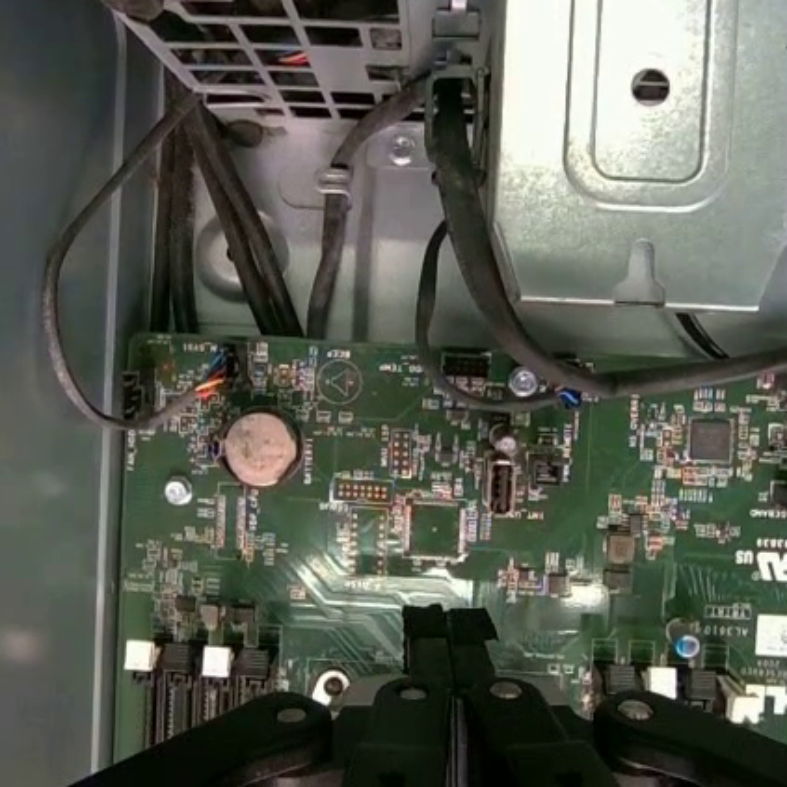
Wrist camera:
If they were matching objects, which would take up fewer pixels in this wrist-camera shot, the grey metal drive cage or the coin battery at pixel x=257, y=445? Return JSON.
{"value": "the coin battery"}
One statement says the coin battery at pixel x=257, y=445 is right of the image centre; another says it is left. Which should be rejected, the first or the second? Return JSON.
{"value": "the first"}
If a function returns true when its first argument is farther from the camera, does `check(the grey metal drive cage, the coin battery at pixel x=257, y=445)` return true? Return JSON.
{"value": "no"}
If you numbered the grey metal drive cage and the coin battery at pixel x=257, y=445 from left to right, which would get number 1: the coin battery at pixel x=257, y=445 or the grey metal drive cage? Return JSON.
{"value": "the coin battery"}
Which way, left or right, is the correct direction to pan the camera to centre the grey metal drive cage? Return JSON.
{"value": "right"}
